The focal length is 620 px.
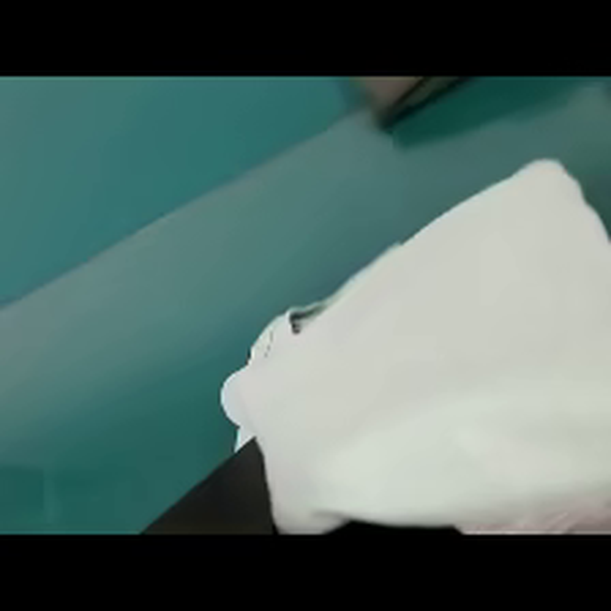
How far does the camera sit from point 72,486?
19.67 inches

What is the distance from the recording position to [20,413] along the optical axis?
1.798 feet

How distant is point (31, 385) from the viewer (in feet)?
1.81

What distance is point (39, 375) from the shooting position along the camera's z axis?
553 mm
